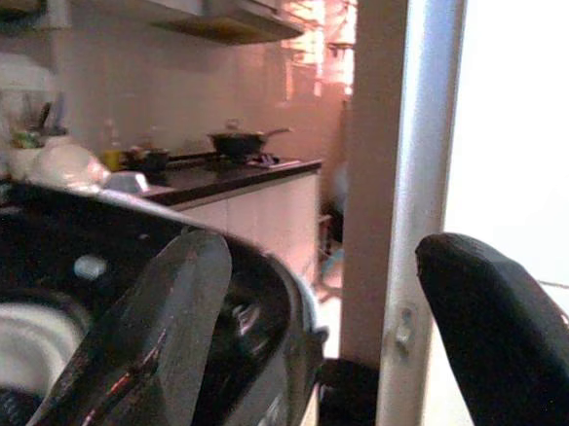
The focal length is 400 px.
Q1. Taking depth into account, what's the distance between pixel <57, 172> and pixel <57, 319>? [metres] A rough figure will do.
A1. 0.74m

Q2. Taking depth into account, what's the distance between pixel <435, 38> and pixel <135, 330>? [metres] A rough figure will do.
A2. 0.32m

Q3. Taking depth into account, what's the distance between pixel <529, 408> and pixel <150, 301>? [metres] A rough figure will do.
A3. 0.06m

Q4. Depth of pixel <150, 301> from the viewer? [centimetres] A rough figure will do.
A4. 7cm

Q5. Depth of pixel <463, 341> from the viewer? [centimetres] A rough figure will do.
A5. 8cm

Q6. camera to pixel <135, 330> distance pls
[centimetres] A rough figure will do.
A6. 6cm

